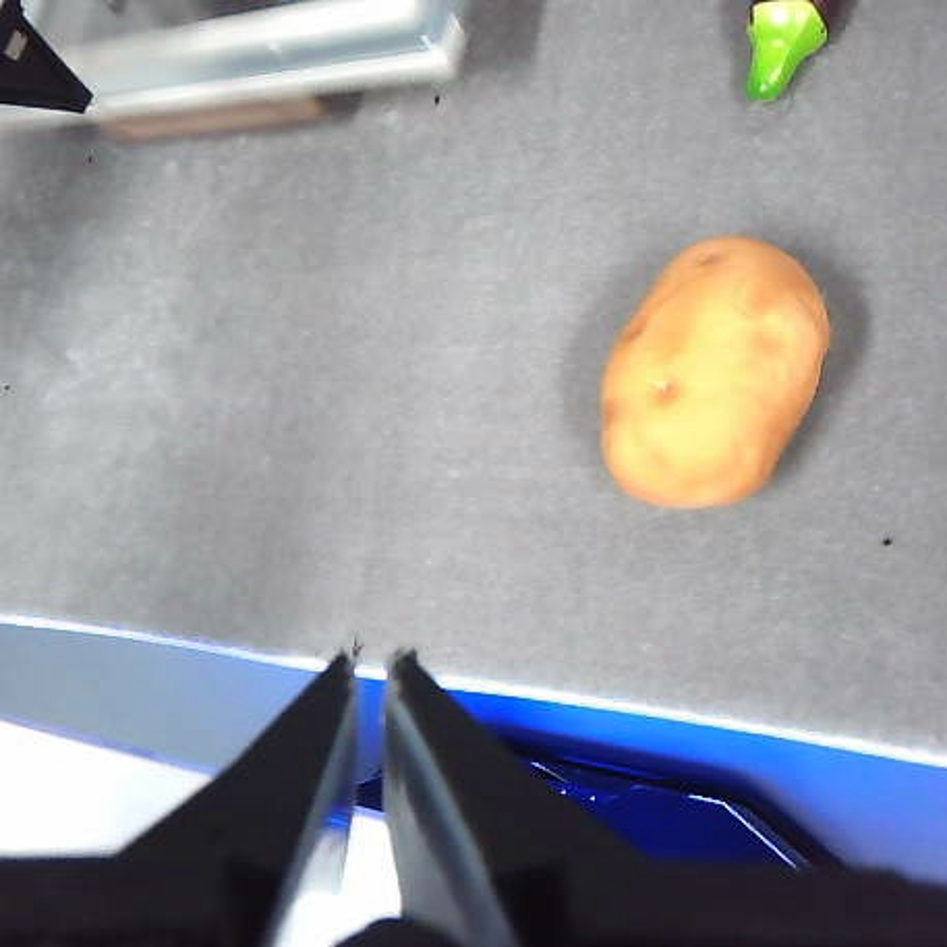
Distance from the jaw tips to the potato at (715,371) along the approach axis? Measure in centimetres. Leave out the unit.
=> 16.3
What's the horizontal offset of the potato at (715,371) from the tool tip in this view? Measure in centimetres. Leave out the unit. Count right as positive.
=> 10.2
